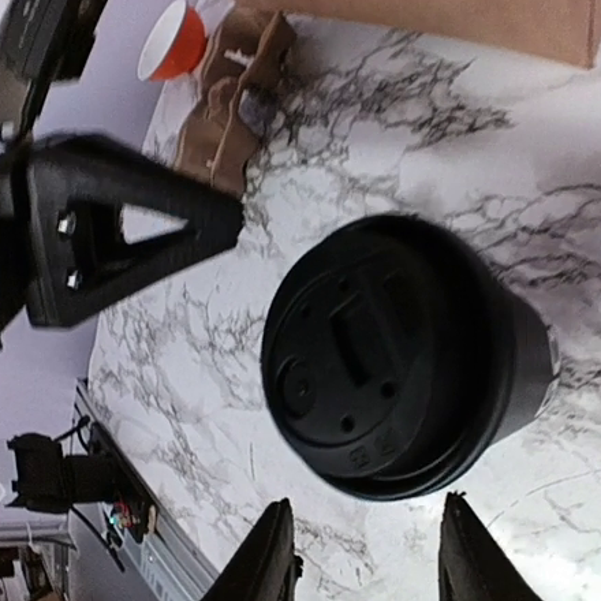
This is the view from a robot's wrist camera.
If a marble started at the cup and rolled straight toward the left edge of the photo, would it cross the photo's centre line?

yes

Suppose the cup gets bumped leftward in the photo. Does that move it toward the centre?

yes

